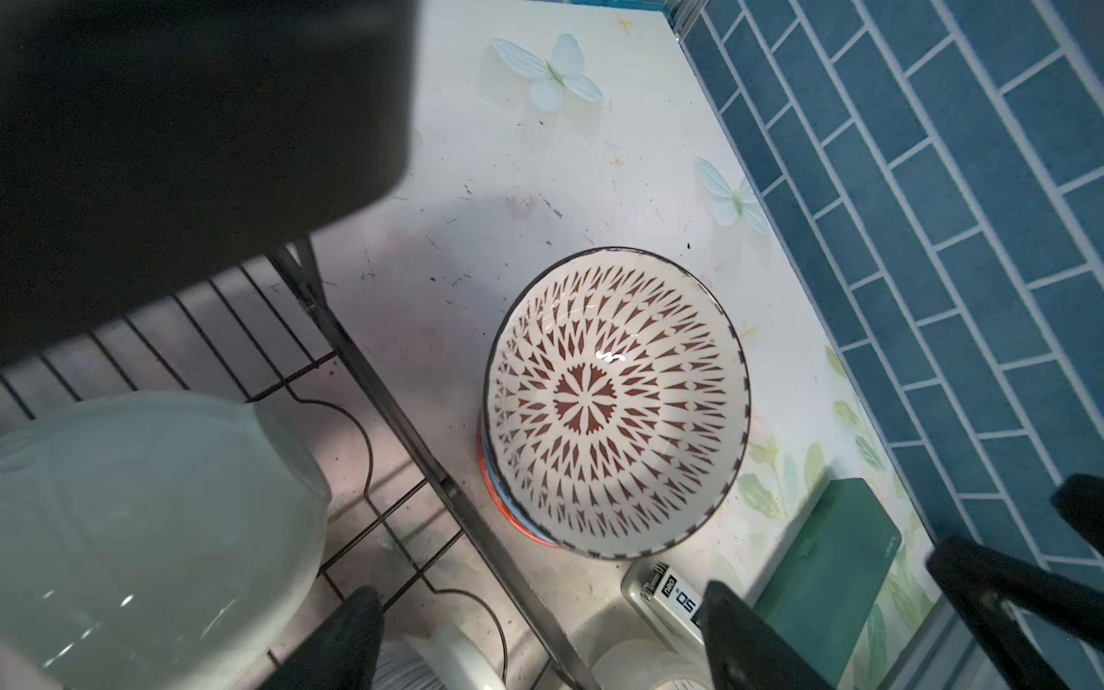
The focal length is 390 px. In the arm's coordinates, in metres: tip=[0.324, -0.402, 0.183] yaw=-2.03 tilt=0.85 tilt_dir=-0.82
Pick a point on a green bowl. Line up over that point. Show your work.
Green bowl: pixel (150, 507)
Spot straight below the gripper: (433, 547)
Gap right in the image ≈ -0.101 m
Gap up in the image ≈ 0.021 m
Image right, in the arm's axes = (cos(yaw), sin(yaw)) = (cos(-2.03), sin(-2.03)) = (-0.443, -0.896)
Image up, in the arm's axes = (-sin(yaw), cos(yaw)) = (0.896, -0.443)
Move = gap right × image right + gap up × image up = -0.101 × (-0.443, -0.896) + 0.021 × (0.896, -0.443) = (0.064, 0.081) m
Goal = tip + move = (0.324, -0.402) + (0.064, 0.081) = (0.388, -0.321) m
Distance to move = √(0.064² + 0.081²) = 0.103 m
Already lined up (within 0.02 m)? 0.103 ≥ 0.02, so no
